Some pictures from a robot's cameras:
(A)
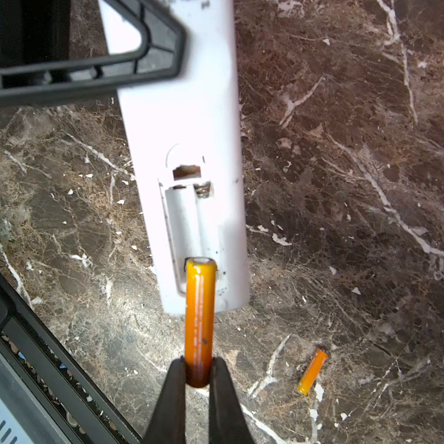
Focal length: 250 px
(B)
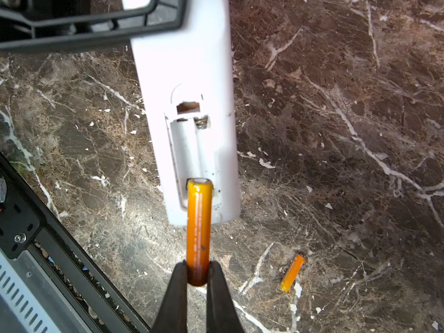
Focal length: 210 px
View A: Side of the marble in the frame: right.
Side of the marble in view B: right.
